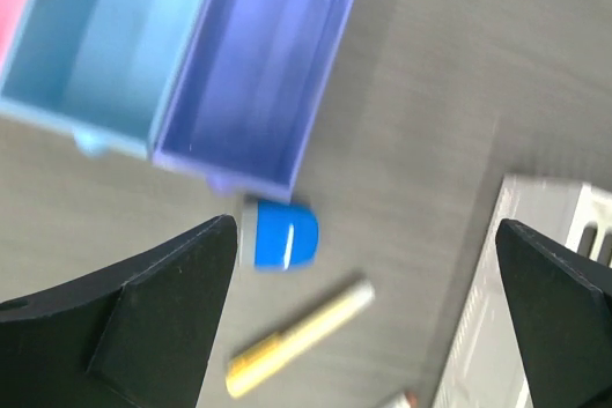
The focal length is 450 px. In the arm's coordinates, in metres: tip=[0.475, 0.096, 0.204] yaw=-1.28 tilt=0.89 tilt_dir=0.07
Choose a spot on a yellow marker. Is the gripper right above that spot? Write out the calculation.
Yellow marker: at (263, 360)
Where the gripper would land: (302, 192)
Offset right in the image ≈ -0.028 m
Offset up in the image ≈ -0.114 m
Image right, in the arm's axes = (cos(yaw), sin(yaw)) = (cos(-1.28), sin(-1.28)) = (0.287, -0.958)
Image up, in the arm's axes = (-sin(yaw), cos(yaw)) = (0.958, 0.287)
Move = offset right * image right + offset up * image up = -0.028 * (0.287, -0.958) + (-0.114) * (0.958, 0.287) = (-0.117, -0.006) m
New position = tip + move = (0.475, 0.096) + (-0.117, -0.006) = (0.358, 0.090) m
Distance to move = sqrt((-0.117)^2 + (-0.006)^2) = 0.117 m
Lined up (within 0.02 m)? 0.117 >= 0.02, so no
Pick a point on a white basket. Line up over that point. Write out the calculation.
White basket: at (481, 407)
Where the gripper would land: (302, 192)
Offset right in the image ≈ 0.115 m
Offset up in the image ≈ -0.144 m
Image right, in the arm's axes = (cos(yaw), sin(yaw)) = (cos(-1.28), sin(-1.28)) = (0.287, -0.958)
Image up, in the arm's axes = (-sin(yaw), cos(yaw)) = (0.958, 0.287)
Move = offset right * image right + offset up * image up = 0.115 * (0.287, -0.958) + (-0.144) * (0.958, 0.287) = (-0.105, -0.151) m
New position = tip + move = (0.475, 0.096) + (-0.105, -0.151) = (0.370, -0.055) m
Distance to move = sqrt((-0.105)^2 + (-0.151)^2) = 0.184 m
Lined up already (within 0.02 m)? 0.184 >= 0.02, so no
